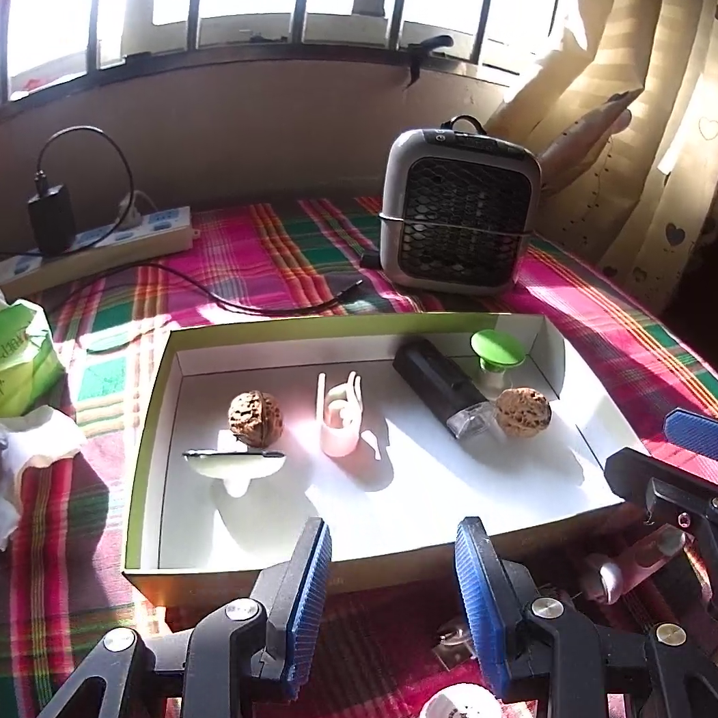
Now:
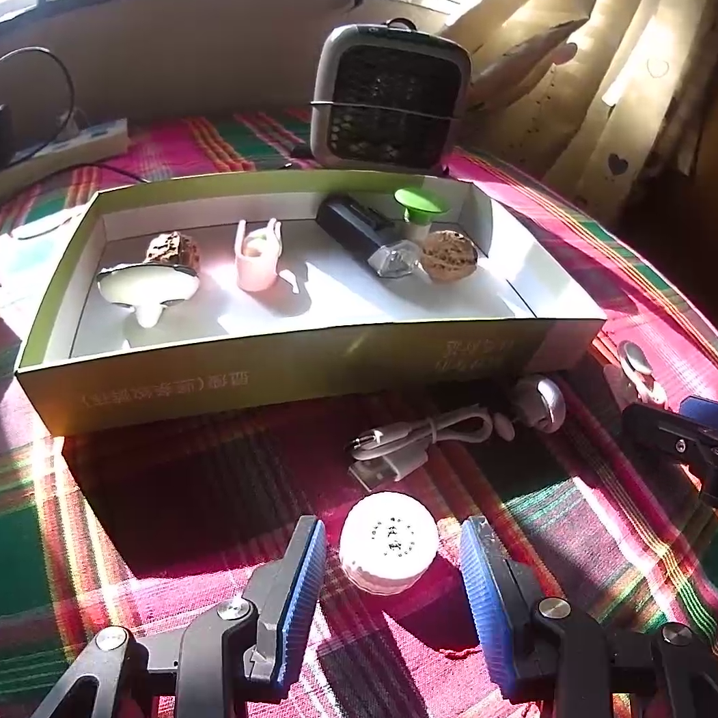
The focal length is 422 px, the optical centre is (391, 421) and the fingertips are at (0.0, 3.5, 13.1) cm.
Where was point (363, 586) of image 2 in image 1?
out of view
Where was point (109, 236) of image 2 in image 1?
[184, 371]
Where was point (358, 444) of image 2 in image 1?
[441, 635]
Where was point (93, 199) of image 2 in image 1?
[167, 335]
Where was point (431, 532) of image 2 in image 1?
[497, 710]
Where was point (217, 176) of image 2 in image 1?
[292, 317]
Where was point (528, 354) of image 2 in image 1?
[595, 527]
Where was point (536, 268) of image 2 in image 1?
[605, 422]
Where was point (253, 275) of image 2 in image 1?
[337, 445]
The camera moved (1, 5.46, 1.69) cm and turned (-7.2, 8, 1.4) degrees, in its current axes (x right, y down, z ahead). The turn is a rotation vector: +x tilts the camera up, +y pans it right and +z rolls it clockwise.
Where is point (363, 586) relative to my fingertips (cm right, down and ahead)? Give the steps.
Match in image 1: out of view, so can't triangulate
Estimated depth: about 11.4 cm
Right of the camera: about -0.8 cm
Down from the camera: about 4.7 cm
Offset = (right, down, depth) - fingertips = (-0.8, 4.7, 11.4) - (0.0, 3.5, 13.1) = (-0.8, 1.2, -1.7) cm
Between the fingers? yes
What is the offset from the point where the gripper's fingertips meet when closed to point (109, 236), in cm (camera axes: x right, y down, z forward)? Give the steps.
Match in image 1: (184, 371)
Lens distortion: too large to triangulate
Estimated depth: about 18.9 cm
Right of the camera: about -16.5 cm
Down from the camera: about -10.8 cm
Offset = (right, down, depth) - fingertips = (-16.5, -10.8, 18.9) - (0.0, 3.5, 13.1) = (-16.5, -14.3, 5.8) cm
Between the fingers? no
